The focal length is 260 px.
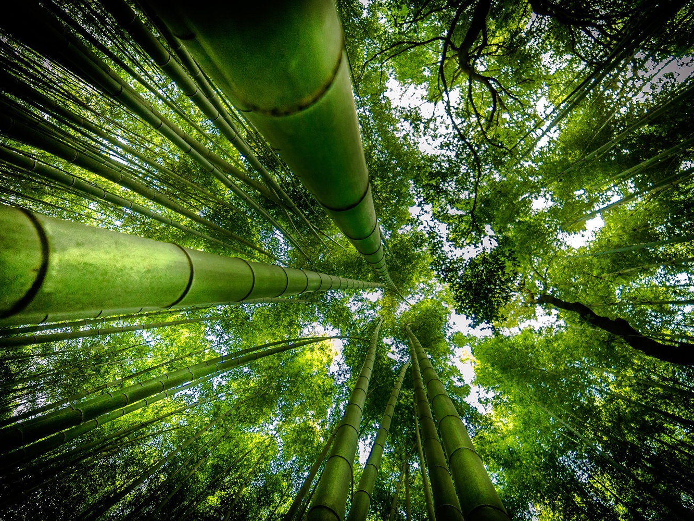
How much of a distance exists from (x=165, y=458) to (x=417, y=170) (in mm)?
7378

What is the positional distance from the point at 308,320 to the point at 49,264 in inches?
309

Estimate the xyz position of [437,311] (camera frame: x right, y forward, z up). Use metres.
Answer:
(2.96, 9.02, -1.73)

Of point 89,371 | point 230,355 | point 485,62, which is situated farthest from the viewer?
point 485,62

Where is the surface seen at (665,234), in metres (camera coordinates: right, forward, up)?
(7.04, 6.34, 0.58)

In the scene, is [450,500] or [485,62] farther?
[485,62]

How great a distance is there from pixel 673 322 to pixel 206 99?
10.0 metres

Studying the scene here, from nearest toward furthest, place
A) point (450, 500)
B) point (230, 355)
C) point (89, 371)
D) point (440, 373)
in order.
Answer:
point (450, 500) → point (230, 355) → point (89, 371) → point (440, 373)

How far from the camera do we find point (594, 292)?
7.07m

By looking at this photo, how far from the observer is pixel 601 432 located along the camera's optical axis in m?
6.12

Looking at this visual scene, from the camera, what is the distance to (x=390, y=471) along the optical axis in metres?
7.17

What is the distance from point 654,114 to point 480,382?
724cm

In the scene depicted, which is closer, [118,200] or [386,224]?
[118,200]

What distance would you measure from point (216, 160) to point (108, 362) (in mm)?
4732

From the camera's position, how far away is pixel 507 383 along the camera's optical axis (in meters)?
7.68

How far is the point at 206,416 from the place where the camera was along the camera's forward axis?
7.21m

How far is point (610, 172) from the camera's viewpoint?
6239 millimetres

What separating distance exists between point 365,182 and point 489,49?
25.2 feet

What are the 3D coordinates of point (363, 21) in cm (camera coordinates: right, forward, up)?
(30, 552, 504)

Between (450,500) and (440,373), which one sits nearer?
(450,500)

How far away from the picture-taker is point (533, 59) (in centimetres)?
589

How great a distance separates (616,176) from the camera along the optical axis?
571 cm

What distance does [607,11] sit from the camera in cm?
432
